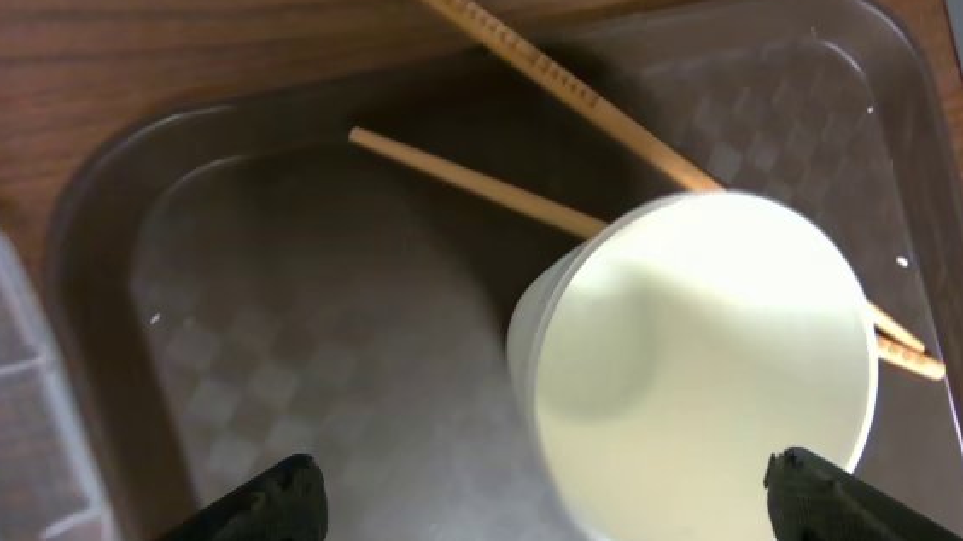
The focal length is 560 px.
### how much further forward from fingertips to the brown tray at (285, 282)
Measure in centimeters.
8.2 centimeters

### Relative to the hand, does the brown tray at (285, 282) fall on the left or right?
left

